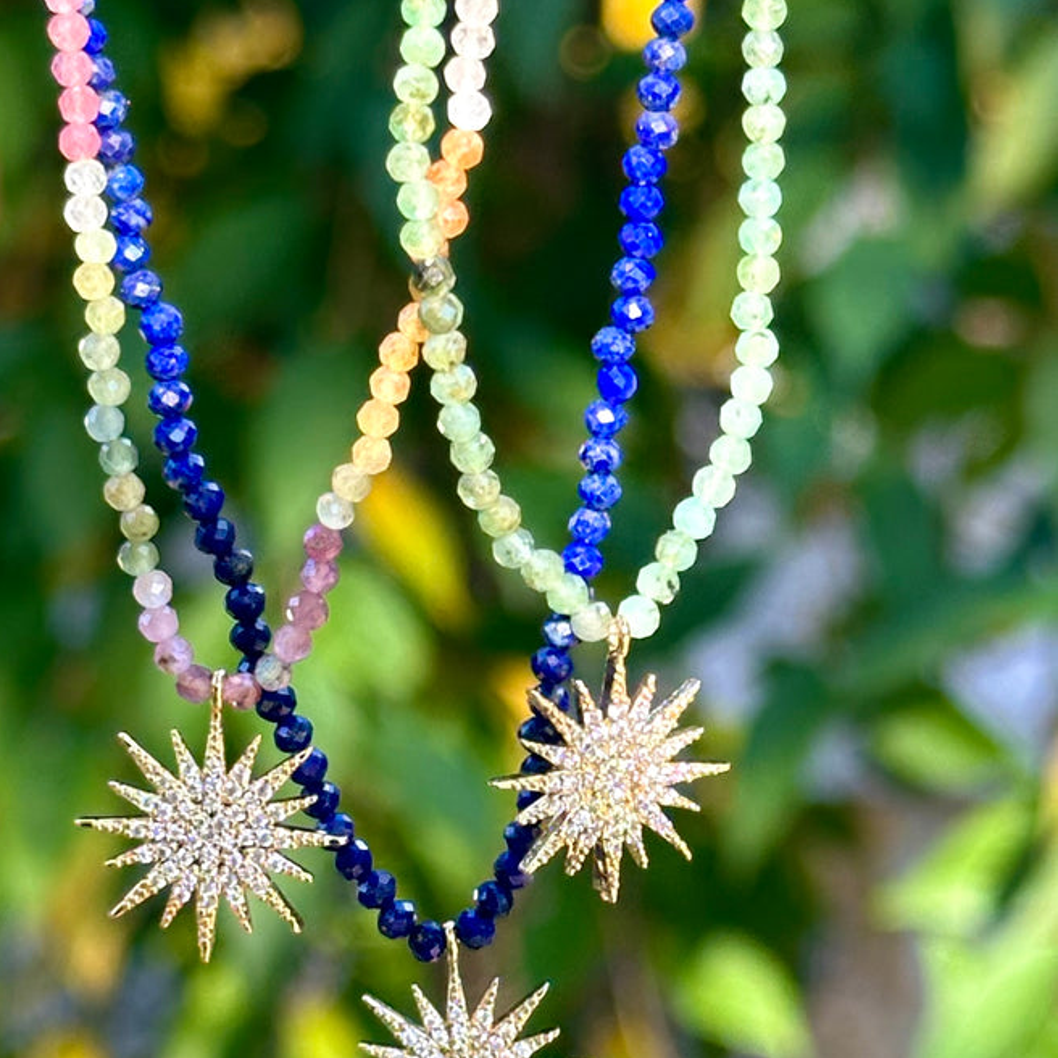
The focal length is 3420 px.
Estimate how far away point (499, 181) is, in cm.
86.6
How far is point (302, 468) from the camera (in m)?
0.754
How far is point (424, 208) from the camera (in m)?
0.560
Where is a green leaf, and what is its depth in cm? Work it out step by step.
Position in the image: (960, 873)
Edges: (894, 926), (1031, 807)
Apparent size = √((1031 - 894)² + (926 - 807)²) = 181 px
True size ≈ 4.1 cm
Depth = focal length × true size / apparent size = 3420 × 4.1 / 181 = 77.5 cm
